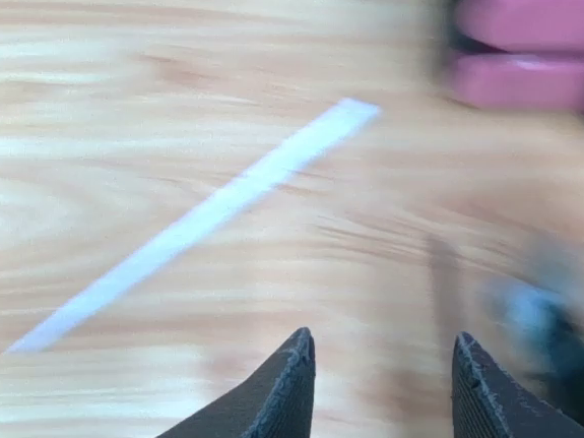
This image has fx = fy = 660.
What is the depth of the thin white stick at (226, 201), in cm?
36.6
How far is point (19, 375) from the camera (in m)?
0.35
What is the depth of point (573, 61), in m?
0.34
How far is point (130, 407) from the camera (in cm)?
34.6
